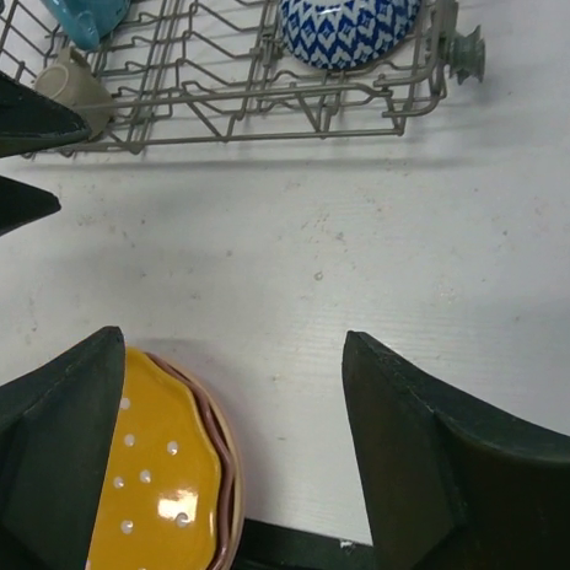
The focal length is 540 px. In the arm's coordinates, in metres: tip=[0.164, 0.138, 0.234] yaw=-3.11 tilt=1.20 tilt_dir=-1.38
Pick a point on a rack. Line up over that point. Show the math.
Rack: at (193, 66)
Where the gripper would land: (369, 397)
Error right in the picture ≈ -0.144 m
Error up in the picture ≈ 0.311 m
Picture right, in the arm's axes = (cos(yaw), sin(yaw)) = (cos(-3.11), sin(-3.11)) = (-1.000, -0.032)
Picture up, in the arm's axes = (-sin(yaw), cos(yaw)) = (0.032, -1.000)
Move = error right × picture right + error up × picture up = -0.144 × (-1.000, -0.032) + 0.311 × (0.032, -1.000) = (0.154, -0.306) m
New position = tip + move = (0.164, 0.138) + (0.154, -0.306) = (0.318, -0.168) m
Distance to move = √(0.154² + (-0.306)²) = 0.343 m
Already lined up (within 0.02 m)? 0.343 ≥ 0.02, so no
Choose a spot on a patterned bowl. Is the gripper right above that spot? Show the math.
Patterned bowl: at (348, 17)
Where the gripper would land: (369, 397)
Error right in the picture ≈ 0.011 m, after correcting for the viewing angle (in raw pixels, the point is left of the landing spot)
Error up in the picture ≈ 0.273 m
Picture right, in the arm's axes = (cos(yaw), sin(yaw)) = (cos(-3.11), sin(-3.11)) = (-1.000, -0.032)
Picture up, in the arm's axes = (-sin(yaw), cos(yaw)) = (0.032, -1.000)
Move = error right × picture right + error up × picture up = 0.011 × (-1.000, -0.032) + 0.273 × (0.032, -1.000) = (-0.002, -0.273) m
New position = tip + move = (0.164, 0.138) + (-0.002, -0.273) = (0.162, -0.135) m
Distance to move = √((-0.002)² + (-0.273)²) = 0.273 m
Lined up (within 0.02 m)? 0.273 ≥ 0.02, so no
